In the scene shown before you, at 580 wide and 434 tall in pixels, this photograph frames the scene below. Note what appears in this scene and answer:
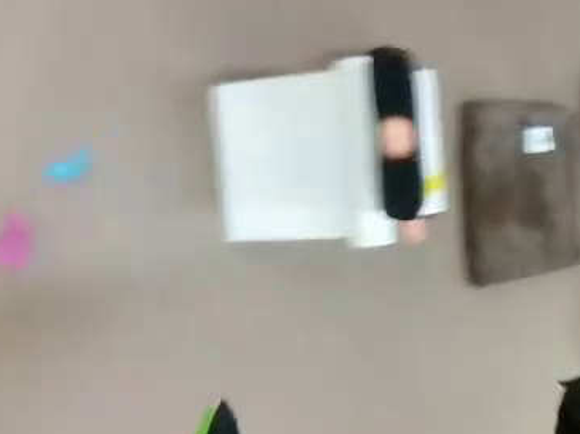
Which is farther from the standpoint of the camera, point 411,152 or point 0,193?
point 0,193

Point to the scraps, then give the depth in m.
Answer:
(10, 243), 0.313 m

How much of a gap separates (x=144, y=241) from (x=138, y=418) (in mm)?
115

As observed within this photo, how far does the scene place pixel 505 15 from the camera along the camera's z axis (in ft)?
1.669

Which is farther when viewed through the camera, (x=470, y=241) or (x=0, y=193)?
(x=470, y=241)

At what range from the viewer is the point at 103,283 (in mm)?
341

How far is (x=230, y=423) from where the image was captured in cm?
13.4

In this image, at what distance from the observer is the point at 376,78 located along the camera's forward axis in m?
0.257

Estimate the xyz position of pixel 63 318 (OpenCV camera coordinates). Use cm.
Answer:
(-13.8, 6.0, 32.9)

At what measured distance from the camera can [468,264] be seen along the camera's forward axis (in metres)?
0.485

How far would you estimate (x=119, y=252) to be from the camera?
34.5 cm

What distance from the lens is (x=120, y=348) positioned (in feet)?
1.138

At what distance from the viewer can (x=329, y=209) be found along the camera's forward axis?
1.127 feet

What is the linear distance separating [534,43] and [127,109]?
0.406m

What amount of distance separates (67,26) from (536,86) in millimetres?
431

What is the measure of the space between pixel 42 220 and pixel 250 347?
0.528 ft

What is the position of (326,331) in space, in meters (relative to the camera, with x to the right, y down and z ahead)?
(0.026, 0.083, 0.418)

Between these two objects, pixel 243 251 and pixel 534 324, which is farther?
pixel 534 324
